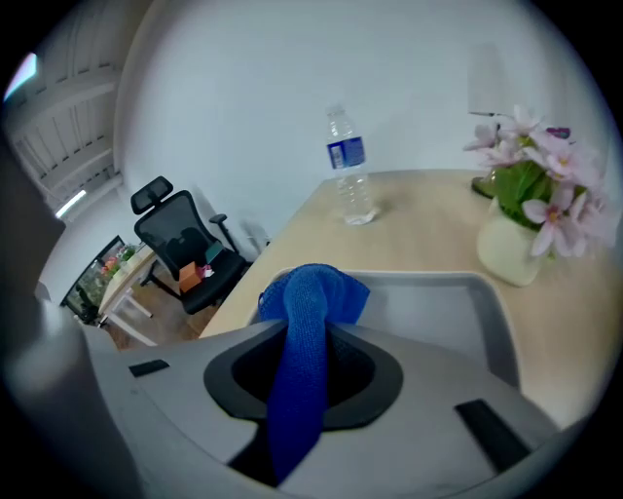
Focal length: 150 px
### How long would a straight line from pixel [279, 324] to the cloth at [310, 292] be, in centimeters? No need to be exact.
3cm

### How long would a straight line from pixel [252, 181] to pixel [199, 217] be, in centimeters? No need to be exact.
59cm

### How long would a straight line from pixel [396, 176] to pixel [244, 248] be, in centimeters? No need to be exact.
131cm

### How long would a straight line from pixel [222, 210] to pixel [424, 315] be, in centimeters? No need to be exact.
136cm

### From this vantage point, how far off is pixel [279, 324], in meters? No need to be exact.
0.09m

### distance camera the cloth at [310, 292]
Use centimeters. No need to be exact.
10cm

